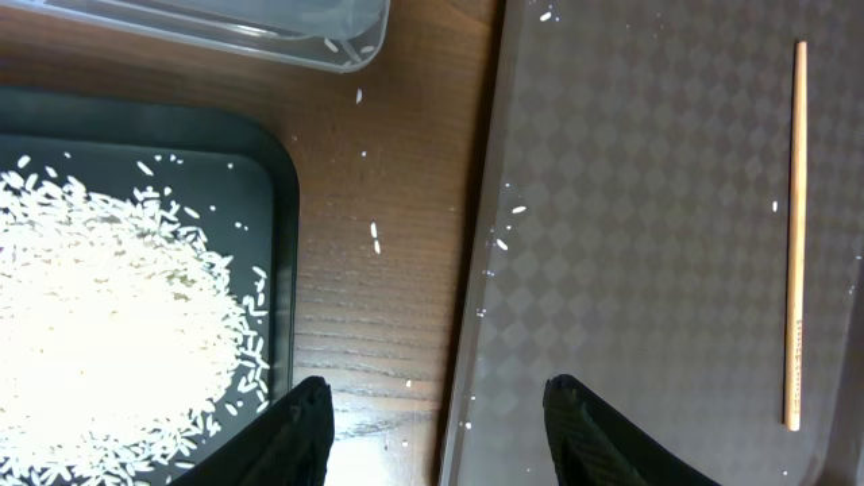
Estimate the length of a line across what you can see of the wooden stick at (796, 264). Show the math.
Real size ≈ 24.2 cm
Edges: (792, 430), (802, 42)
Size in the image = √((802 - 792)² + (430 - 42)²) = 388 px
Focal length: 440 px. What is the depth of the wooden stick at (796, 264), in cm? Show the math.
Depth = focal length · real size / size in the image = 440 · 24.2 / 388 = 27.4 cm
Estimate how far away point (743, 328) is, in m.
0.27
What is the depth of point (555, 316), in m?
0.23
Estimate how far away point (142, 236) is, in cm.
16.8
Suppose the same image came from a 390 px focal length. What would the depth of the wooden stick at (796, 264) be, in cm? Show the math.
Depth = focal length · real size / size in the image = 390 · 24.2 / 388 = 24.3 cm
